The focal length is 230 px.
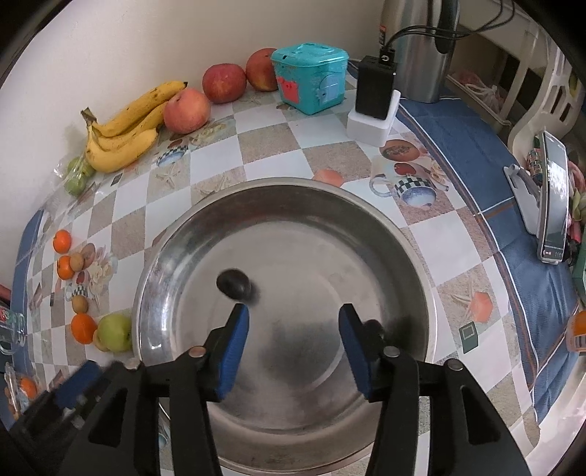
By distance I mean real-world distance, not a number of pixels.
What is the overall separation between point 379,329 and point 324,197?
112 mm

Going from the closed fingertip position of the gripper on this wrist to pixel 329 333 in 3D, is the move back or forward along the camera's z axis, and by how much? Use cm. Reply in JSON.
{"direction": "forward", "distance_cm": 3.4}

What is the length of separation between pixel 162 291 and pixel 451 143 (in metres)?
0.381

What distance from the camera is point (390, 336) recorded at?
0.495 feet

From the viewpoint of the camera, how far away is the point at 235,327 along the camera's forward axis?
0.312 ft

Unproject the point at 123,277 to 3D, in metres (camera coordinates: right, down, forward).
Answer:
(-0.190, 0.029, 0.202)

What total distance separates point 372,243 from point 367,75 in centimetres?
16.7

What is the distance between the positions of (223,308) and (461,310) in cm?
20.9

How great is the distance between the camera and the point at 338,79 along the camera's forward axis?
0.721 ft

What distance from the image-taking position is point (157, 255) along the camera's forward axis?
0.551 ft

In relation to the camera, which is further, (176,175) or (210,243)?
(176,175)

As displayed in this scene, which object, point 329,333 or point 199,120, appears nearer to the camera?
point 329,333

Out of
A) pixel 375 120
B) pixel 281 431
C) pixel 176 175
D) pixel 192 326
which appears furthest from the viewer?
pixel 176 175

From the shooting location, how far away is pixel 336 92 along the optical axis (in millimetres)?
238

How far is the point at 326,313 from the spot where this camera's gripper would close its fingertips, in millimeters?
49

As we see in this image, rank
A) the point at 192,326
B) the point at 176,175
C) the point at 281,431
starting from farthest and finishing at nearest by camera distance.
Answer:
the point at 176,175, the point at 192,326, the point at 281,431

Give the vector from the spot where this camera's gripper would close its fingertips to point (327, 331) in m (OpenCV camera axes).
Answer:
(0.026, 0.025, 0.035)

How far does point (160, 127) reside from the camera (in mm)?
291

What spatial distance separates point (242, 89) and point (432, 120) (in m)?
0.298

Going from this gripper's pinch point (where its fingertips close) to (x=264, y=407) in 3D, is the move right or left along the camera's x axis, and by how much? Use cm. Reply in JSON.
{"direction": "left", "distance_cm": 2.3}

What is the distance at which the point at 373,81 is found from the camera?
16.4cm

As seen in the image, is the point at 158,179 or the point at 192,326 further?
the point at 158,179

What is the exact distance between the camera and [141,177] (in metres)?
0.252

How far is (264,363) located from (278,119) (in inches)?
11.01

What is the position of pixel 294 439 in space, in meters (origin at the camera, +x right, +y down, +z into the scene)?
(0.002, 0.144, 0.128)

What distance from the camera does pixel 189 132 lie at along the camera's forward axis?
27.2 centimetres

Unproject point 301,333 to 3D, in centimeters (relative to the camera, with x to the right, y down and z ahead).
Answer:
(0.8, 6.3, 16.6)
